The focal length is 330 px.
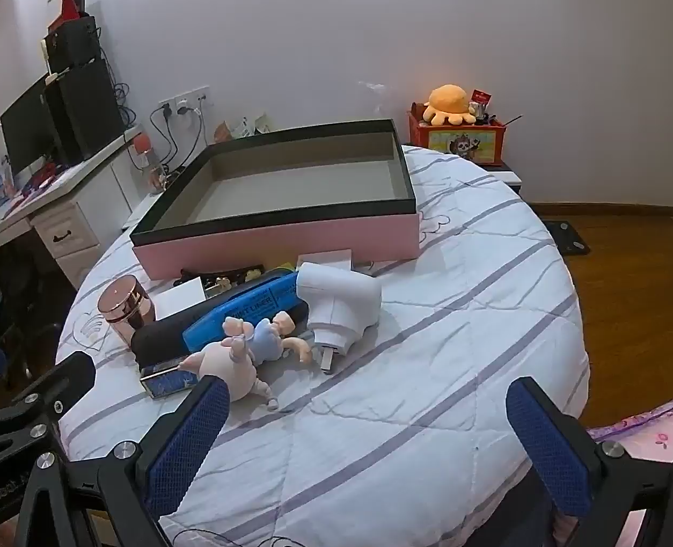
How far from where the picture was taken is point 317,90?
3.738ft

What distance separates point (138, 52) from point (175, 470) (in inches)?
60.96

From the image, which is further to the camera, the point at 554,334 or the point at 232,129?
the point at 232,129

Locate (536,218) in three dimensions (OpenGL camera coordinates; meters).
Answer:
(0.221, 0.064, -0.319)

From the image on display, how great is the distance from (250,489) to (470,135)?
46.07 inches

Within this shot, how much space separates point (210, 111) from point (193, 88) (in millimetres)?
132

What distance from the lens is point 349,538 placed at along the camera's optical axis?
0.133 metres

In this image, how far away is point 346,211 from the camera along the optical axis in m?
0.264

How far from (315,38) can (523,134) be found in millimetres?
963

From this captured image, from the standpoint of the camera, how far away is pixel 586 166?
1.277 meters

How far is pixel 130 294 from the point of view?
23.5 centimetres

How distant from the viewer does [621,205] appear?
4.556 feet

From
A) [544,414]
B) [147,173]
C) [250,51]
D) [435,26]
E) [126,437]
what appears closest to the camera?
[544,414]

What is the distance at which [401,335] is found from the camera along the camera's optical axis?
228 mm

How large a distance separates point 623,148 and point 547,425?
1.954 m

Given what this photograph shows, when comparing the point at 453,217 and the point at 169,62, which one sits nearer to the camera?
the point at 453,217

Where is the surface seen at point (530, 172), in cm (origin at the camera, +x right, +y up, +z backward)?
(91.1, 49.4, -133.2)

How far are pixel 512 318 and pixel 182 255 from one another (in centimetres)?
29.8

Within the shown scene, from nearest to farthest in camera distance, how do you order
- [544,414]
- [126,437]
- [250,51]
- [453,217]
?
[544,414] < [126,437] < [453,217] < [250,51]

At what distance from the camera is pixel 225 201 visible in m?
0.423

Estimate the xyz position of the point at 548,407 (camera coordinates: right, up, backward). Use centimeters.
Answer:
(6.2, -3.9, -7.7)

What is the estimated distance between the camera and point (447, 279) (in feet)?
0.861

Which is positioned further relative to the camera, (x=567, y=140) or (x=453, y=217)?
(x=567, y=140)
